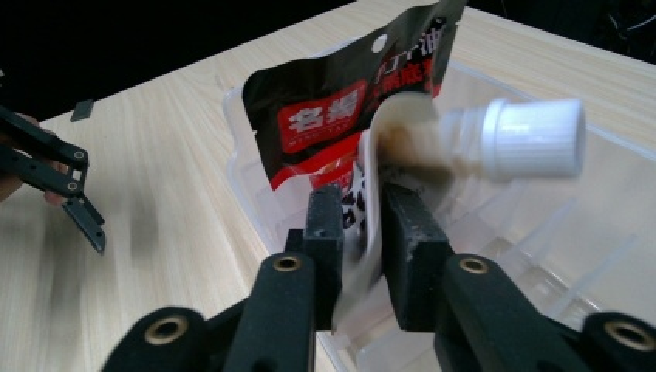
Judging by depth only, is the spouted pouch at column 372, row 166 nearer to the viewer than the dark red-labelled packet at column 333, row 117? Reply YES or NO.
YES
